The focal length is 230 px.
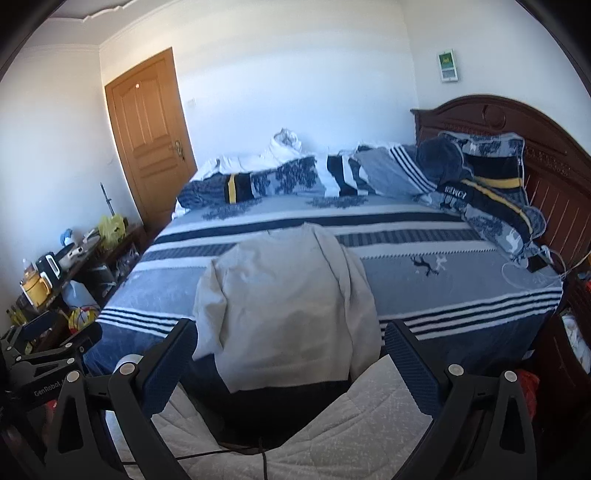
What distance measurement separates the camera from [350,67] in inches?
62.61

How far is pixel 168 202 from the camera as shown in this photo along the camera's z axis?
2.356 m

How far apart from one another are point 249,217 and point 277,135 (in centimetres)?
72.8

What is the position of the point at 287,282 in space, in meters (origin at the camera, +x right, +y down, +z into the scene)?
(-0.012, 0.079, 0.648)

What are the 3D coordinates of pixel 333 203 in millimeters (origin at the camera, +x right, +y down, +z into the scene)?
(212, -263, 1129)

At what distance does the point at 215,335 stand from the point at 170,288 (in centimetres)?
34.4

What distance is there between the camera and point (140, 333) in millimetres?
559

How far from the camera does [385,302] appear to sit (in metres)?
0.563

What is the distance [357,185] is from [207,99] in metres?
1.758

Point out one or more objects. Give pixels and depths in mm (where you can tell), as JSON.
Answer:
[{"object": "dark wooden headboard", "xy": [517, 129]}, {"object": "blue striped bed", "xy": [443, 284], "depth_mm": 565}, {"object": "cable", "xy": [577, 265]}]

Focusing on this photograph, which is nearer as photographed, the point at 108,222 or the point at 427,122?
the point at 108,222

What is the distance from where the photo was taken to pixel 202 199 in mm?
1328

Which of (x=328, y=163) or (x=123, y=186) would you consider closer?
(x=328, y=163)

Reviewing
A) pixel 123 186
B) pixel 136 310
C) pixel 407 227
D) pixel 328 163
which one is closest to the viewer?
pixel 136 310

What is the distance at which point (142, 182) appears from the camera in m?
2.179

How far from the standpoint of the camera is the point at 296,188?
127.6 centimetres

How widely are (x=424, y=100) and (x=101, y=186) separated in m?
3.354

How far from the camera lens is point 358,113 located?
185.9 centimetres
